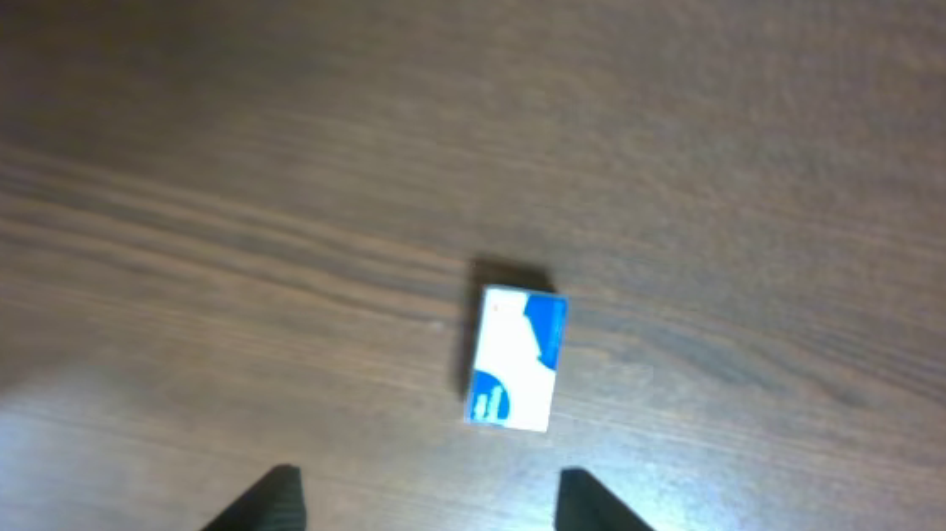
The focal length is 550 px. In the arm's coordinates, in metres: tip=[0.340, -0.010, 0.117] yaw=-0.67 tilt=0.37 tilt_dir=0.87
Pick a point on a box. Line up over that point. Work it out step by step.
Box: pixel (522, 318)
Going straight down, the gripper lands at: (430, 359)
Offset right in the image: about 0.034 m
Offset up in the image: about 0.019 m
Image right, in the arm's axes = (cos(yaw), sin(yaw)) = (cos(-0.67), sin(-0.67)) = (0.784, -0.621)
Image up, in the arm's axes = (-sin(yaw), cos(yaw)) = (0.621, 0.784)
Move = offset right * image right + offset up * image up = 0.034 * (0.784, -0.621) + 0.019 * (0.621, 0.784) = (0.038, -0.006) m
Goal = tip + move = (0.340, -0.010) + (0.038, -0.006) = (0.378, -0.016) m
Distance to move = sqrt(0.038^2 + (-0.006)^2) = 0.038 m
Lined up already (within 0.02 m)? 0.038 >= 0.02, so no
